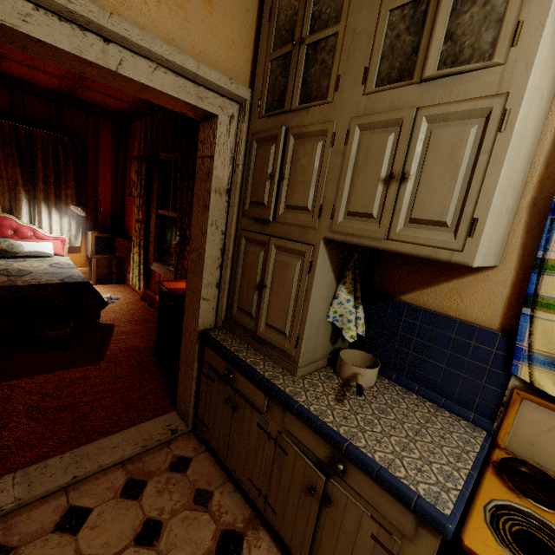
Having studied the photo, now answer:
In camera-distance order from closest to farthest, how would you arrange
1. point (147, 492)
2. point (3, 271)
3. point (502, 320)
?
1. point (502, 320)
2. point (147, 492)
3. point (3, 271)

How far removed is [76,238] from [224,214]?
4.23 meters

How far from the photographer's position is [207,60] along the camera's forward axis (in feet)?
4.82

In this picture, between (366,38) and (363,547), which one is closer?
(363,547)

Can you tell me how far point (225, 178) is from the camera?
1.71 meters

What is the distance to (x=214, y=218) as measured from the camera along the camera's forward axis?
1729 mm

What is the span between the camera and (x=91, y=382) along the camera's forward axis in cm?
238

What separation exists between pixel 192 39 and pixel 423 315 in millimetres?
1833

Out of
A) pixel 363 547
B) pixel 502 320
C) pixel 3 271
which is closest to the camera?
pixel 363 547

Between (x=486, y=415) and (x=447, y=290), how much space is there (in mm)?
593

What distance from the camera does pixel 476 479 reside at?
4.37 ft

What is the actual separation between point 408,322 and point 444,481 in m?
0.73

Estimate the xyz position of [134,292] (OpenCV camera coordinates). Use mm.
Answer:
(-2446, 260, 4758)

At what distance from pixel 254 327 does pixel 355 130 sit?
1.16m

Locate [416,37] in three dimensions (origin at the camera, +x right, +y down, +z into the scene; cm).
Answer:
(50, -86, 99)

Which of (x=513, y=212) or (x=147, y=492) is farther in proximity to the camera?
(x=147, y=492)

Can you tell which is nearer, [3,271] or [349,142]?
[349,142]

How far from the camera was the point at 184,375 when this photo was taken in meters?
2.03

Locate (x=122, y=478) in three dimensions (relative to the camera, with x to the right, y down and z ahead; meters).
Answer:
(-0.90, 1.17, 1.62)

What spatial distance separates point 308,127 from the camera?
4.39 ft

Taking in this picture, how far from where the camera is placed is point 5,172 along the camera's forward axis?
13.0ft

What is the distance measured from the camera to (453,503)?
0.88 meters

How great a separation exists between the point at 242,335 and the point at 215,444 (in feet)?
2.39
